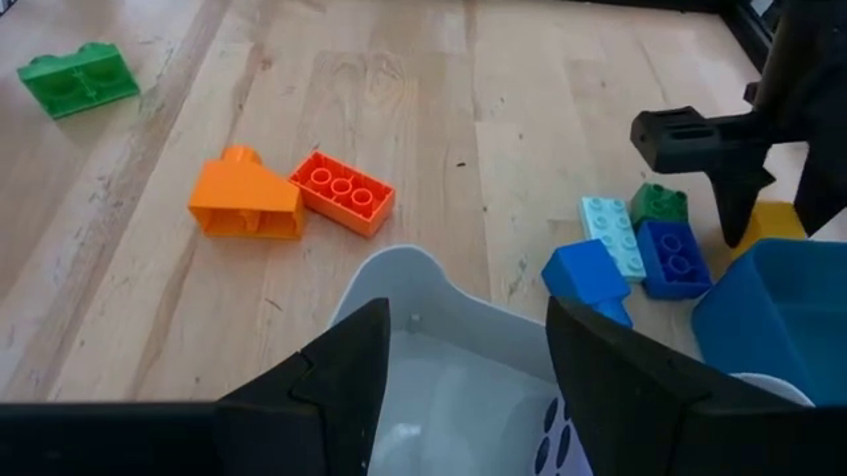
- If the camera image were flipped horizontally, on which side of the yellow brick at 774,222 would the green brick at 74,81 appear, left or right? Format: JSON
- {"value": "right"}
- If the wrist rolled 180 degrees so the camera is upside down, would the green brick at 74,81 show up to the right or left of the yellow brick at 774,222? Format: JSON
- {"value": "right"}
